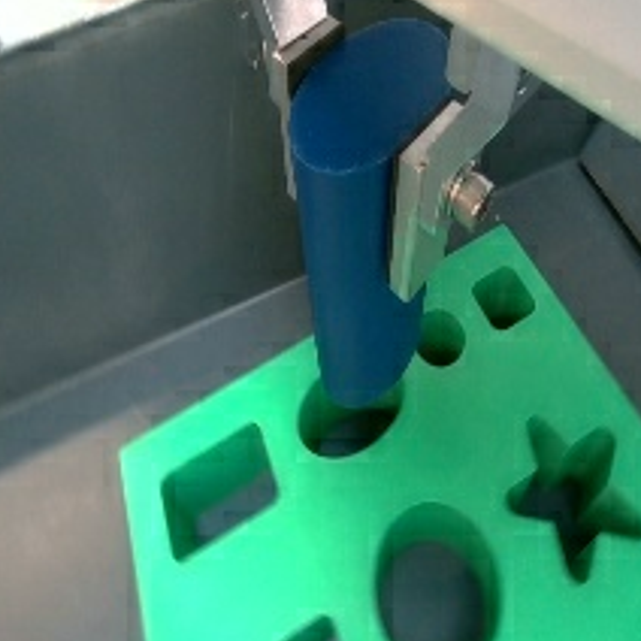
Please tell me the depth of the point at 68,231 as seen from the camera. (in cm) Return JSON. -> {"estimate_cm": 27.9}
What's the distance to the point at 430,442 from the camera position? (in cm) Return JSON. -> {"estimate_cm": 22.1}
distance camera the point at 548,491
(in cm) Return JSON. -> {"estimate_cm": 24.7}
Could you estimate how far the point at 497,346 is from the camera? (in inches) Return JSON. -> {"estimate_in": 9.3}
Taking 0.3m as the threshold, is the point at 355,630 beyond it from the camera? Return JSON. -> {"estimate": false}
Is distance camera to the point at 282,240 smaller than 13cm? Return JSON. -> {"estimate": false}
